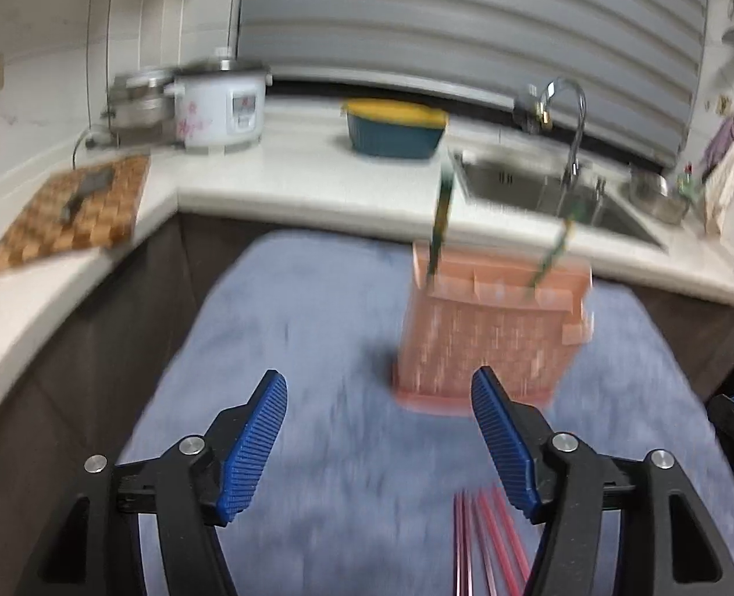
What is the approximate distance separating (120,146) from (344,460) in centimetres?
102.8

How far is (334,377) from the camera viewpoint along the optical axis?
36.7cm

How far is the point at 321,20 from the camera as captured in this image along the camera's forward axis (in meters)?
0.85

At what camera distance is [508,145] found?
3.280ft

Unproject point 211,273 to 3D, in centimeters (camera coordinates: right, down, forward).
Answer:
(-33.2, -4.9, 71.5)

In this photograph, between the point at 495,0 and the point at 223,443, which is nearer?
the point at 223,443

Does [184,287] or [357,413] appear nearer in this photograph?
[357,413]

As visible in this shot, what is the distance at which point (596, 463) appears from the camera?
0.210ft

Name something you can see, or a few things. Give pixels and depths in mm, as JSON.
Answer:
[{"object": "white rice cooker", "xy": [219, 111], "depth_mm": 694}]

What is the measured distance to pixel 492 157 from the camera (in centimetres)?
101.5

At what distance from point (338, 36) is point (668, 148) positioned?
4.178 ft

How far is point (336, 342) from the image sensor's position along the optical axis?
40.8cm

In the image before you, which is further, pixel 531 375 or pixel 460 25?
pixel 460 25

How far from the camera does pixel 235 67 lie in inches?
26.01

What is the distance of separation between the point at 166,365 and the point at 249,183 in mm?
416

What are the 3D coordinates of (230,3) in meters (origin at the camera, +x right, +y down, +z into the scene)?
(-0.446, -0.926, 0.786)

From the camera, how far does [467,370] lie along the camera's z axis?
0.32 m

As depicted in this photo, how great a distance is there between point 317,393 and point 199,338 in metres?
0.17
